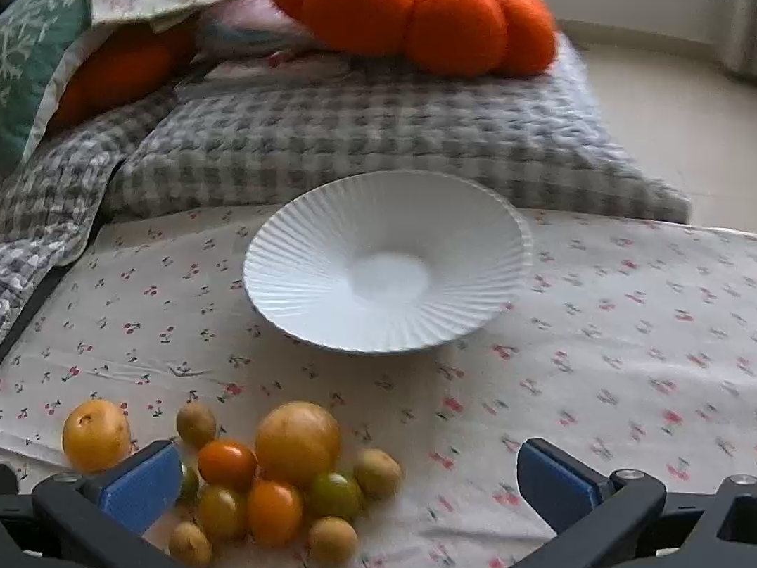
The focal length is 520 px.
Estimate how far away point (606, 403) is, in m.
0.317
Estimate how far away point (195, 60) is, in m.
0.759
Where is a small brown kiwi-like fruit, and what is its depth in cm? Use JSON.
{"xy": [195, 417], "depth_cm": 32.8}
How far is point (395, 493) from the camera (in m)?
0.293
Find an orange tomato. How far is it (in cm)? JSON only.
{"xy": [226, 462], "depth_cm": 29.7}
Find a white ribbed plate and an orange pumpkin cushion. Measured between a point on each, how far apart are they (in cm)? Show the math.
White ribbed plate: at (378, 262), depth ≈ 42.8 cm
Orange pumpkin cushion: at (429, 4), depth ≈ 48.1 cm
Offset in the image plane ≈ 29.6 cm
Depth offset = 48.1 - 42.8 = 5.3 cm
Straight-line distance = √(offset in the image plane² + depth offset²) = √(29.6² + 5.3²) = 30.1 cm
